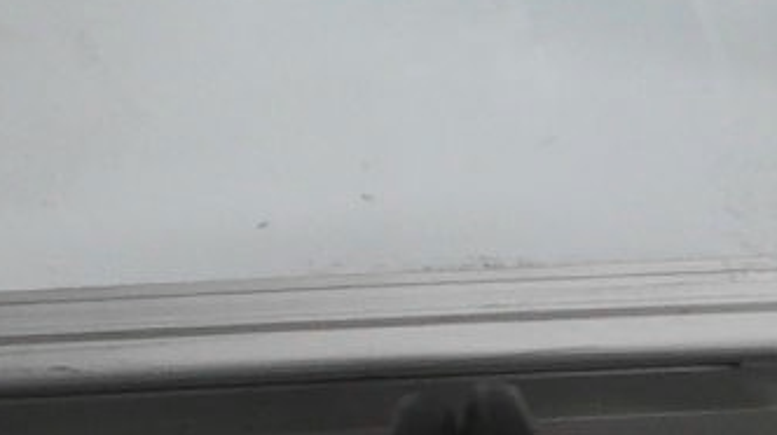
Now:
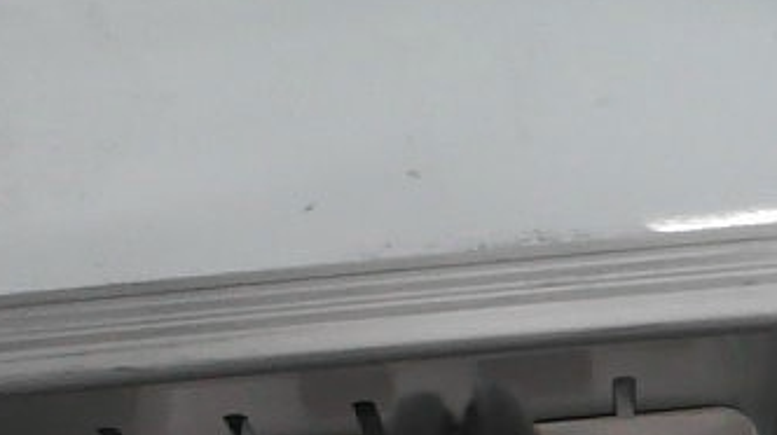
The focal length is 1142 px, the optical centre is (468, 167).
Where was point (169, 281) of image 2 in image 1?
[120, 289]
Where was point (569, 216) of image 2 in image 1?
[513, 245]
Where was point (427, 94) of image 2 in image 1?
[386, 128]
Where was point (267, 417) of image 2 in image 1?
out of view
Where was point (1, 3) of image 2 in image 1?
[4, 30]
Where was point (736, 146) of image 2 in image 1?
[671, 187]
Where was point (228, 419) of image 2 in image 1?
out of view
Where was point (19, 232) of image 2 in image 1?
out of view
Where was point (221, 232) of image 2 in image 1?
[177, 244]
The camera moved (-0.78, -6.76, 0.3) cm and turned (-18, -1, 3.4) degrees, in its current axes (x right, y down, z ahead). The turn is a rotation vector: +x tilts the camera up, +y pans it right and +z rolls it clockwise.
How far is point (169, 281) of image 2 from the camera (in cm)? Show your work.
Same point in image 1: (120, 289)
Lens distortion: small
Corrected for the turn = (120, 289) rotated by (18, 1, -3.4) degrees = (134, -53)
Shift in y = -53 − 281 = -334 px
Pixels from centre = -53 − 167 = -220 px
Depth = (focal length × move down − pixels from centre × move ahead) ÷ shift = (1142 × (-6.76) − (-220) × 0.3) ÷ (-334) = (-7719.92 − (-66)) ÷ (-334) = -7653.92 ÷ (-334) = 22.9 cm
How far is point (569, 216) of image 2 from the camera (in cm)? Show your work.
Same point in image 1: (513, 245)
Lens distortion: small
Corrected for the turn = (513, 245) rotated by (18, 1, -3.4) degrees = (528, -123)
Shift in y = -123 − 216 = -339 px
Pixels from centre = -123 − 167 = -290 px
Depth = (focal length × move down − pixels from centre × move ahead) ÷ shift = (1142 × (-6.76) − (-290) × 0.3) ÷ (-339) = (-7719.92 − (-87)) ÷ (-339) = -7632.92 ÷ (-339) = 22.5 cm
